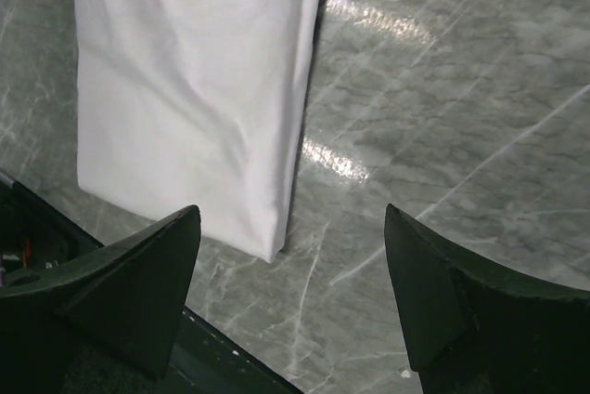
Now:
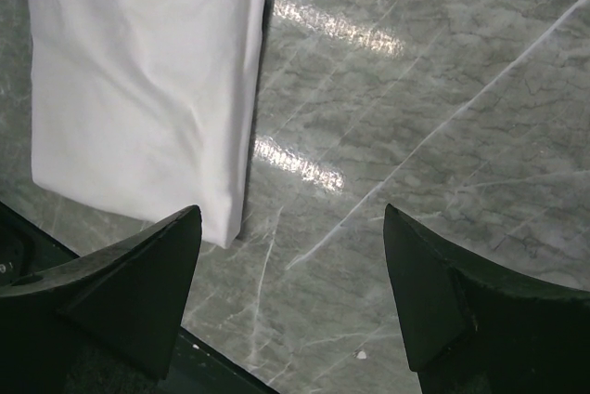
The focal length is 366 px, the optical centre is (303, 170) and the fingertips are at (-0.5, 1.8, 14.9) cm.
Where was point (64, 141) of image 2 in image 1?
[109, 149]
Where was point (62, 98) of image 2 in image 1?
[108, 107]
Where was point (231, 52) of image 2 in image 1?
[281, 68]
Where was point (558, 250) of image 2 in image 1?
out of view
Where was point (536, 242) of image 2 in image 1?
out of view
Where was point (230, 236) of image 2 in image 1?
[274, 250]
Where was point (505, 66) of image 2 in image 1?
[577, 90]
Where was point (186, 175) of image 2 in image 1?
[232, 189]
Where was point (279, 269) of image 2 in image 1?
[323, 284]
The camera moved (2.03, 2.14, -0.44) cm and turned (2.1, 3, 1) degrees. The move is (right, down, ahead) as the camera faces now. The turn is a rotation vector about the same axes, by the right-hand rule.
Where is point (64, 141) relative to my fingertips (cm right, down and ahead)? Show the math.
Match in image 1: (109, 149)
Lens distortion: small
Corrected for the turn = (109, 149) rotated by (-2.1, -3, -1) degrees = (84, 166)
Shift in y = 166 − 141 = 25 px
Pixels from centre = 166 − 170 = -4 px
Depth = (focal length × move down − pixels from centre × move ahead) ÷ shift = (366 × 2.14 − (-4) × (-0.44)) ÷ 25 = (783.24 − 1.76) ÷ 25 = 781.48 ÷ 25 = 31.3 cm
Right of the camera ≈ -20.7 cm
Down from the camera ≈ -2.4 cm
From the fingertips = (right, down, depth) − fingertips = (-20.7, -2.4, 31.3) − (-0.5, 1.8, 14.9) = (-20.2, -4.2, 16.4) cm
Between the fingers? no
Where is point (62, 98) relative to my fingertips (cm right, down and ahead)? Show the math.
Match in image 1: (108, 107)
Lens distortion: small
Corrected for the turn = (108, 107) rotated by (-2.1, -3, -1) degrees = (83, 123)
Shift in y = 123 − 98 = 25 px
Pixels from centre = 123 − 170 = -47 px
Depth = (focal length × move down − pixels from centre × move ahead) ÷ shift = (366 × 2.14 − (-47) × (-0.44)) ÷ 25 = (783.24 − 20.68) ÷ 25 = 762.56 ÷ 25 = 30.5 cm
Right of the camera ≈ -20.3 cm
Down from the camera ≈ -6.1 cm
From the fingertips = (right, down, depth) − fingertips = (-20.3, -6.1, 30.5) − (-0.5, 1.8, 14.9) = (-19.8, -7.9, 15.6) cm
Between the fingers? no
